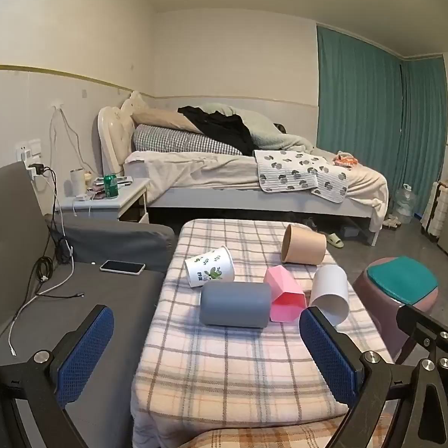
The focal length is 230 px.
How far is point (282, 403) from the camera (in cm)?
22.9
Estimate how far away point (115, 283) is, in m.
0.75
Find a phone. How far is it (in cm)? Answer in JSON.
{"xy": [118, 267], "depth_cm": 81.8}
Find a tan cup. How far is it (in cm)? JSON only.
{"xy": [303, 245], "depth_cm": 47.1}
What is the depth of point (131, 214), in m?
1.32
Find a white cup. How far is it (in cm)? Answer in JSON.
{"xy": [213, 266], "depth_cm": 41.7}
